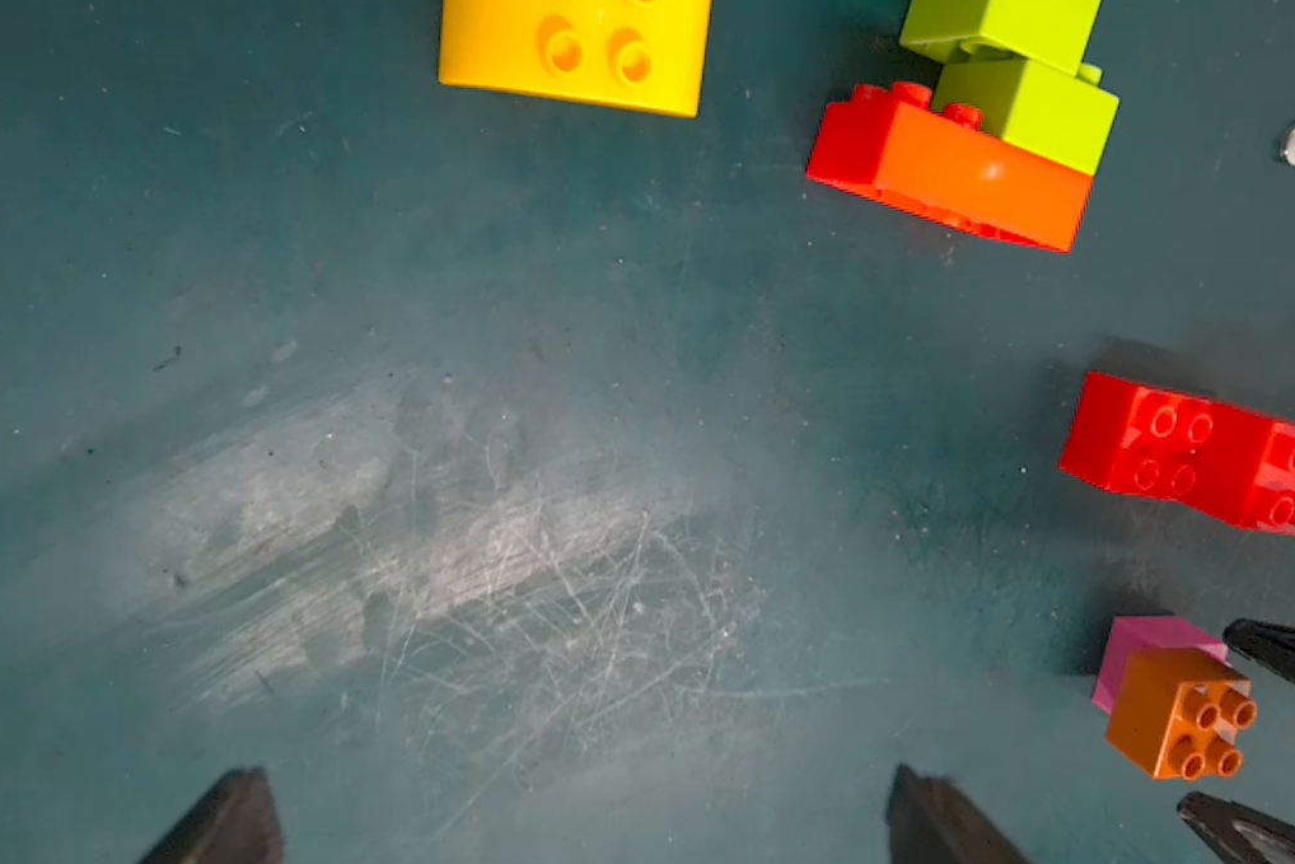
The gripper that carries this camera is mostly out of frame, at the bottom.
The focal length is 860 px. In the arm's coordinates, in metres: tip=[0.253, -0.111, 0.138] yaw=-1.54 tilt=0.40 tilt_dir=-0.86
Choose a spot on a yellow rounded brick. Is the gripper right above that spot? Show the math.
Yellow rounded brick: pixel (573, 17)
Going straight down, the gripper lands at: (430, 442)
Gap right in the picture: about 0.032 m
Gap up in the picture: about 0.093 m
Picture right, in the arm's axes = (cos(yaw), sin(yaw)) = (cos(-1.54), sin(-1.54)) = (0.031, -1.000)
Picture up, in the arm's axes = (-sin(yaw), cos(yaw)) = (1.000, 0.031)
Move = gap right * picture right + gap up * picture up = 0.032 * (0.031, -1.000) + 0.093 * (1.000, 0.031) = (0.094, -0.029) m
New position = tip + move = (0.253, -0.111) + (0.094, -0.029) = (0.347, -0.140) m
Distance to move = sqrt(0.094^2 + (-0.029)^2) = 0.098 m
Lined up (within 0.02 m)? 0.098 >= 0.02, so no
